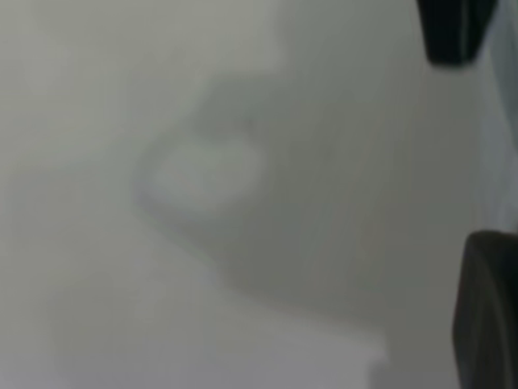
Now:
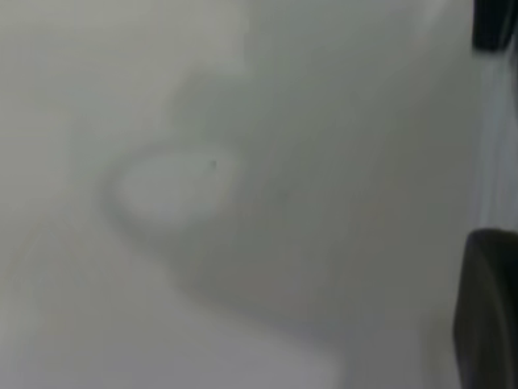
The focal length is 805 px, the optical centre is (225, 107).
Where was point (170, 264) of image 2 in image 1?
[213, 241]
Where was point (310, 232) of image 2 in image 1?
[352, 194]
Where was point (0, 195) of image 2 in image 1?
[36, 188]
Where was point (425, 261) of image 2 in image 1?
[474, 212]
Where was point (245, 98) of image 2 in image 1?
[271, 60]
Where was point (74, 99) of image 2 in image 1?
[97, 81]
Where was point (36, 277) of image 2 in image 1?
[80, 267]
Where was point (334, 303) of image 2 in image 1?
[383, 265]
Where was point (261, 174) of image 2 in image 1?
[296, 139]
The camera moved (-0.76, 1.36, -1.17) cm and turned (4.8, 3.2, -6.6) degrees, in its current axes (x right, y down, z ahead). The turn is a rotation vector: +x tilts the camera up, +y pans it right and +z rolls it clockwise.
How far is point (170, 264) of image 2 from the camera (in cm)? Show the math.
Same point in image 1: (213, 241)
Lens distortion: small
With the camera's turn undone = (213, 241) rotated by (-4.8, -3.2, 6.6) degrees = (148, 307)
Disparity in y = 307 − 264 = 43 px
Pixels from centre = 307 − 107 = 200 px
Depth = (focal length × move down − pixels from centre × move ahead) / disparity = (805 × 1.36 − 200 × (-1.17)) / 43 = (1094.8 − (-234)) / 43 = 1328.8 / 43 = 30.9 cm
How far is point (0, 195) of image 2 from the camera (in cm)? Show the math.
Same point in image 1: (36, 188)
Lens distortion: small
With the camera's turn undone = (36, 188) rotated by (-4.8, -3.2, 6.6) degrees = (-27, 233)
Disparity in y = 233 − 195 = 38 px
Pixels from centre = 233 − 107 = 126 px
Depth = (focal length × move down − pixels from centre × move ahead) / disparity = (805 × 1.36 − 126 × (-1.17)) / 38 = (1094.8 − (-147.42)) / 38 = 1242.22 / 38 = 32.7 cm
